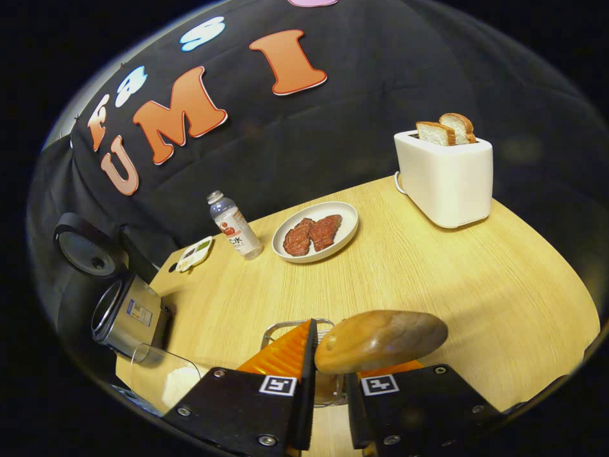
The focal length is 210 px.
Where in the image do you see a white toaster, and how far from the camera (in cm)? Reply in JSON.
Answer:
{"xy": [444, 176], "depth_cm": 23.2}

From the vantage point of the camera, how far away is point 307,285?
33.9 centimetres

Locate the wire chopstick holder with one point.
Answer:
(283, 328)

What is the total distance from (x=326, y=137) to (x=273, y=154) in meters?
0.168

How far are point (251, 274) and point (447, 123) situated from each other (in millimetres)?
511

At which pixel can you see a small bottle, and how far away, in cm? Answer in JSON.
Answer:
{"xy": [233, 226], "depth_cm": 44.1}

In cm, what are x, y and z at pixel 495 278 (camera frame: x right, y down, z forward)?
(24.9, 7.6, 17.6)

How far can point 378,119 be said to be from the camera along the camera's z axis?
48.0 centimetres

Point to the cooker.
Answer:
(130, 311)

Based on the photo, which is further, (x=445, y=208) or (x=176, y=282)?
(x=176, y=282)

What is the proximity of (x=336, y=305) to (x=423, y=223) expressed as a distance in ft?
0.772

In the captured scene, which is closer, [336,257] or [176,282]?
[336,257]

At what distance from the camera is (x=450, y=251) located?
0.842ft

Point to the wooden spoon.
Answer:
[379,340]

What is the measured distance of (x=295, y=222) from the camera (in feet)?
1.697

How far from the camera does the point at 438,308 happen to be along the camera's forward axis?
19.6cm

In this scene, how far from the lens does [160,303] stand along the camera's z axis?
0.389 meters

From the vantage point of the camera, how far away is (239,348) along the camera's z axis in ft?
0.882

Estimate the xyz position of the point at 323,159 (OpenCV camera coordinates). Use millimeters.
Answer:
(51, -233, 580)

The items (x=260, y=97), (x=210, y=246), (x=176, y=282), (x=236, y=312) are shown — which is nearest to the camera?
(x=236, y=312)

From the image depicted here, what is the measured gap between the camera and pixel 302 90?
0.449 metres

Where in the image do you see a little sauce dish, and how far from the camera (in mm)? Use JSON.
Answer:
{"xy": [195, 253], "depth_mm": 659}

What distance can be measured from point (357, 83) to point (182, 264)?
85.2 centimetres
